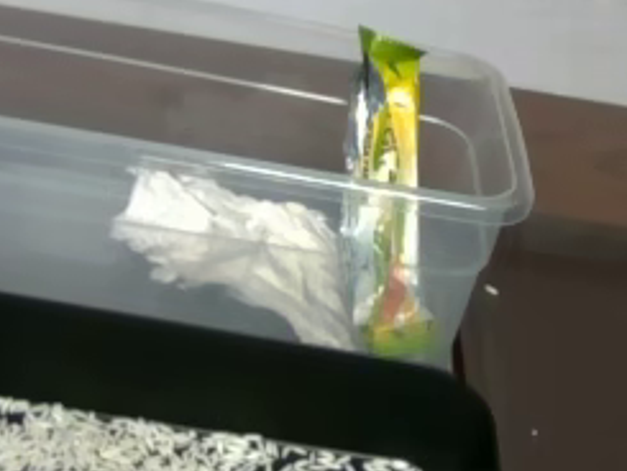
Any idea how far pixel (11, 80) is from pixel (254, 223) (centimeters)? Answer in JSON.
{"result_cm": 17.5}
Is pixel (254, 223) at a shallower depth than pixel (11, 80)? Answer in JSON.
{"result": true}
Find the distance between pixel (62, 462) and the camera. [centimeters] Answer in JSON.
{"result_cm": 28.9}
